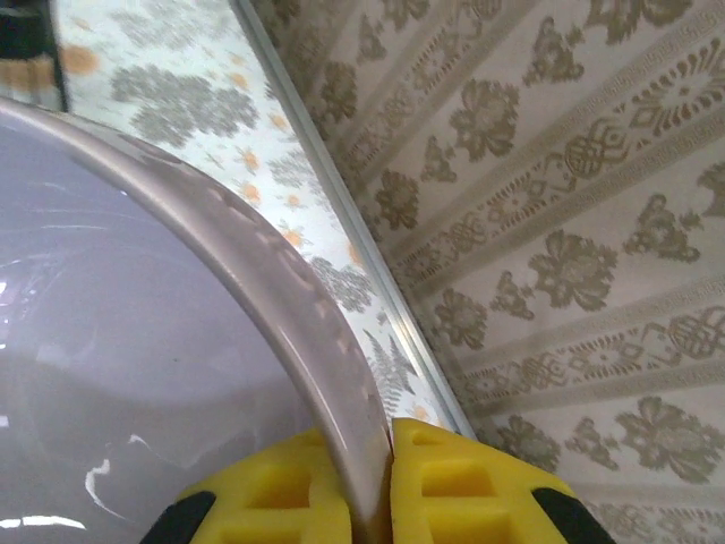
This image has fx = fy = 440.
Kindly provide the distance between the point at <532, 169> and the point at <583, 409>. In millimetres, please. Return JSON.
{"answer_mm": 205}

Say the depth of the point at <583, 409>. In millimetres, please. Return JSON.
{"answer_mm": 371}

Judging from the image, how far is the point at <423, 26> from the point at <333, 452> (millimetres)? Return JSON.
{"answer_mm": 399}

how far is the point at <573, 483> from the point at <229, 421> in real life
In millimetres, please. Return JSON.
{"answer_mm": 390}

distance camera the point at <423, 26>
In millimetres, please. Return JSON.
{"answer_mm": 378}

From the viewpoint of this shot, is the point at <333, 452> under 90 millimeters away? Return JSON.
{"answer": true}

